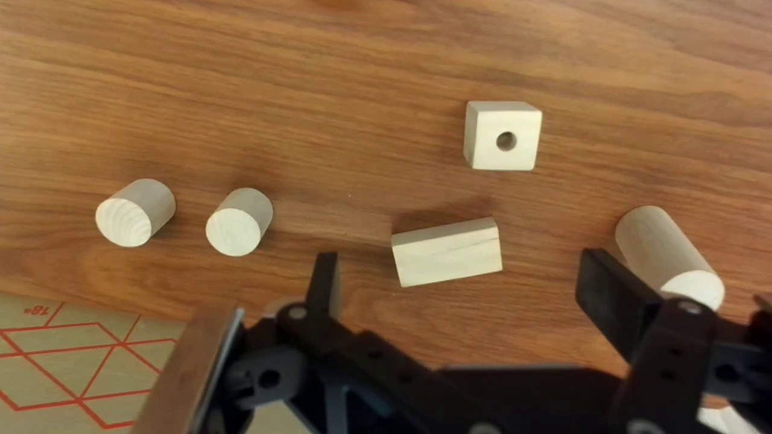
### What would a ruler say the cylinder at pixel 239,220 is, lengthwise? Answer in centimetres.
4.0 centimetres

### the cylinder at pixel 239,220 how wide
Answer in centimetres.
2.8 centimetres

